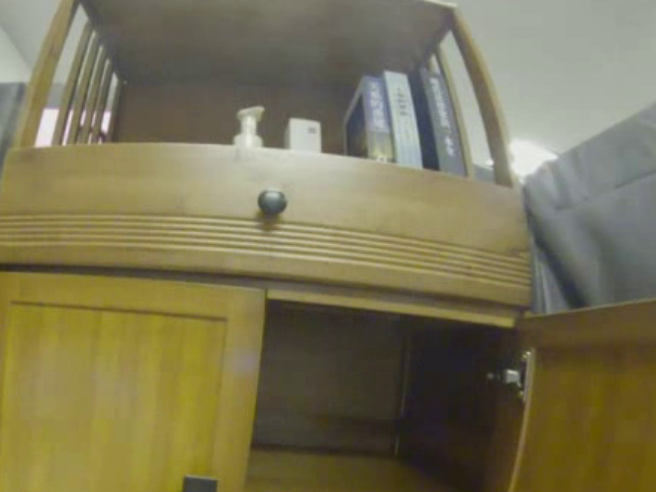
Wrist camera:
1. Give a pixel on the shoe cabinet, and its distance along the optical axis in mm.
column 252, row 226, 364 millimetres
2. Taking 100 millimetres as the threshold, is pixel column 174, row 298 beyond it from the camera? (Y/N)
Y.
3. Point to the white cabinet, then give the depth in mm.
I don't see any white cabinet in this image.
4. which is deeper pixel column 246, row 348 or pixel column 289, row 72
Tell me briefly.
The farther one is pixel column 289, row 72.
